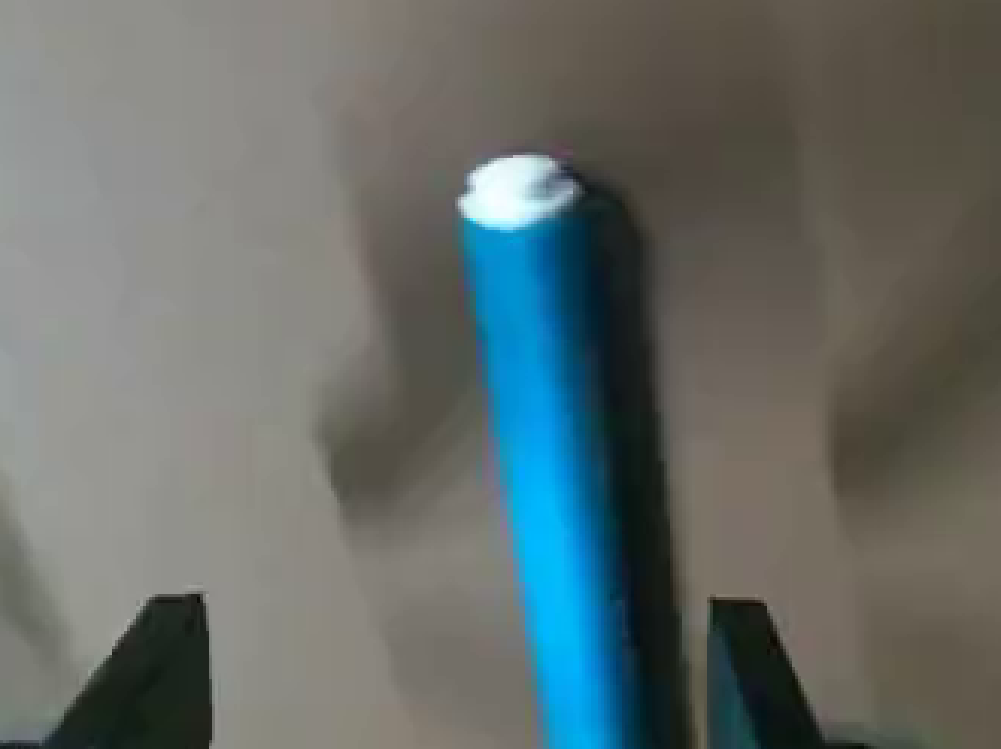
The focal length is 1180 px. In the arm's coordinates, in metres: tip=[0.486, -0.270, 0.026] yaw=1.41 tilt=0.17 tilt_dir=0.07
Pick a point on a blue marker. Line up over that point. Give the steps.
Blue marker: pixel (559, 492)
Spot straight below the gripper: (466, 555)
Gap right in the image ≈ 0.014 m
Gap up in the image ≈ 0.015 m
Image right, in the arm's axes = (cos(yaw), sin(yaw)) = (cos(1.41), sin(1.41)) = (0.160, 0.987)
Image up, in the arm's axes = (-sin(yaw), cos(yaw)) = (-0.987, 0.160)
Move = gap right * image right + gap up * image up = 0.014 * (0.160, 0.987) + 0.015 * (-0.987, 0.160) = (-0.013, 0.016) m
Goal = tip + move = (0.486, -0.270) + (-0.013, 0.016) = (0.473, -0.254) m
Distance to move = sqrt((-0.013)^2 + 0.016^2) = 0.021 m
Lined up before moving (within 0.02 m)? 0.021 >= 0.02, so no
